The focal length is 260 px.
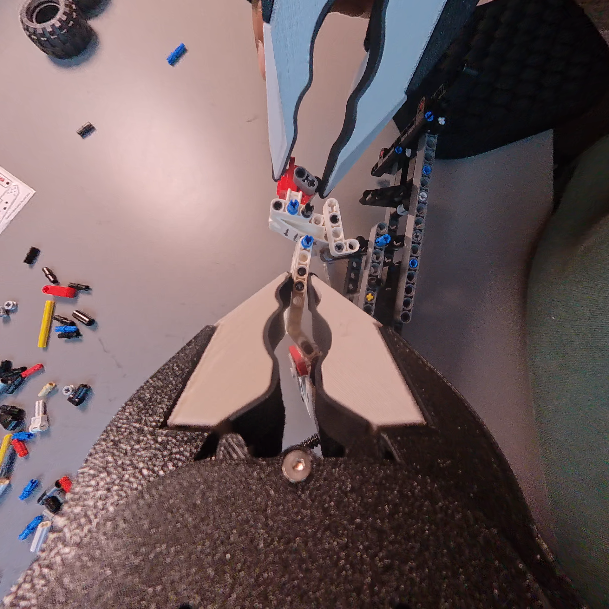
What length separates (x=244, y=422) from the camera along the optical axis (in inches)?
2.58

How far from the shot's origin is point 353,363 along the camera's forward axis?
0.266 feet

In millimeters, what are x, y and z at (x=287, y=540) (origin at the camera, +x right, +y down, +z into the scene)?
(-3, 39, 43)

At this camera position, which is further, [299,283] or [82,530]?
[299,283]

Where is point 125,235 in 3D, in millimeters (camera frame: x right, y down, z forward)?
(-161, -62, 230)

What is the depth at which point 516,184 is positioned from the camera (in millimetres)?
218

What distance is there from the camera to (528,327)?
0.610 ft

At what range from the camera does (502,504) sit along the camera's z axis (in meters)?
0.050

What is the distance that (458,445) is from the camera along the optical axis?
2.35 inches

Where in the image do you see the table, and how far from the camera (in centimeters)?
(56,316), 21.6 centimeters

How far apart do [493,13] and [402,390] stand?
34.4 centimetres

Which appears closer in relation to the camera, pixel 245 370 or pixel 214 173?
pixel 245 370

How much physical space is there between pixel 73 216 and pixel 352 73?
0.295 meters

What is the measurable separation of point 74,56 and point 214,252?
26.6 cm

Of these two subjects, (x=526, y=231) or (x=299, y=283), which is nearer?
(x=299, y=283)

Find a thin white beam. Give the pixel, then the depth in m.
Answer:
(302,263), 0.138 m

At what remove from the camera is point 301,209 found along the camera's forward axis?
143mm

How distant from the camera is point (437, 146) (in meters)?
0.216

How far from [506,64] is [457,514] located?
324 mm
